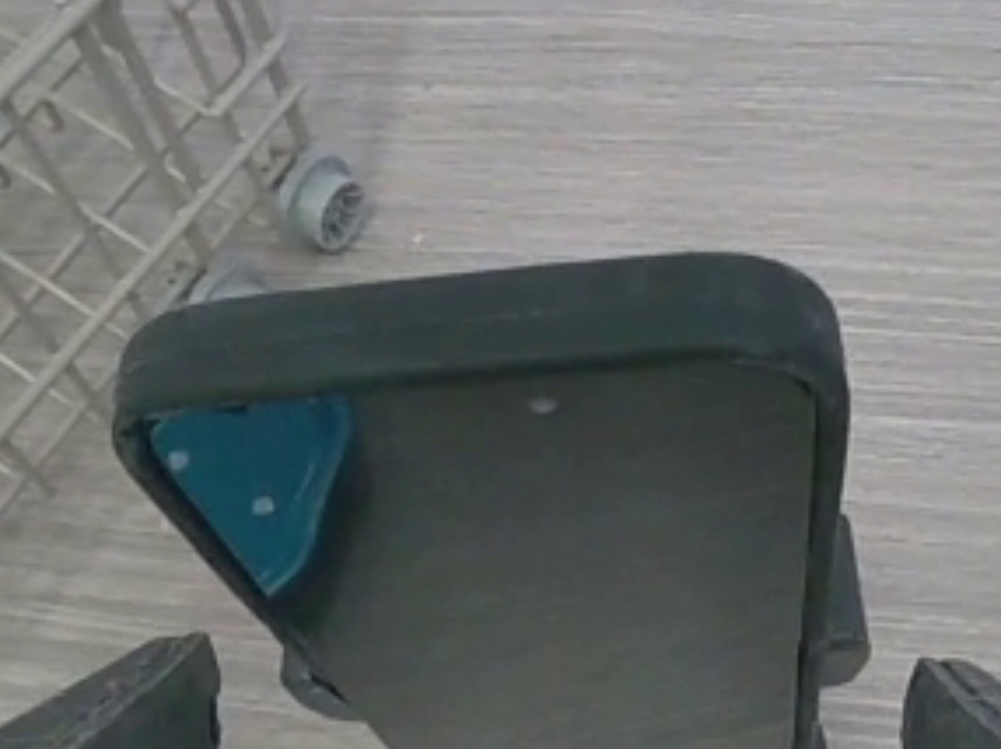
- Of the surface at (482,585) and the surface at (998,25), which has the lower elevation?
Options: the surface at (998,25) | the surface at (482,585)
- the surface at (998,25)
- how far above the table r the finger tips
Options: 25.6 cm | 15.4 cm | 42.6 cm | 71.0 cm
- 25.6 cm
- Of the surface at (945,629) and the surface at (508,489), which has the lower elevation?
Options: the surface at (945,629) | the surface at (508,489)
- the surface at (945,629)
